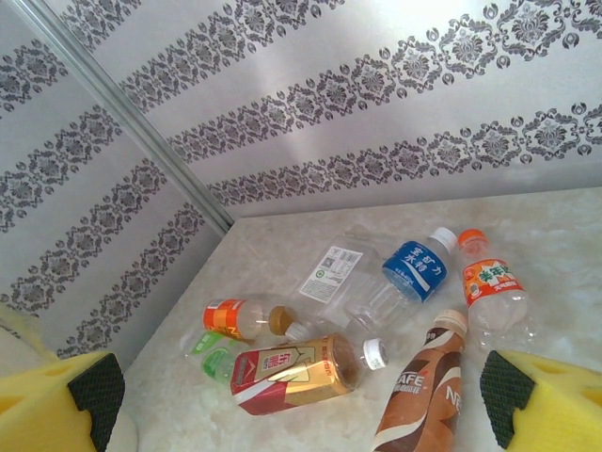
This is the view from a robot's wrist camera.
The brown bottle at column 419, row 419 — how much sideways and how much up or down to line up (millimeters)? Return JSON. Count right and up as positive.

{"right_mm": 97, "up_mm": -199}

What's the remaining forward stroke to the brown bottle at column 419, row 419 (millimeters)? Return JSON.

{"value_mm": 135}

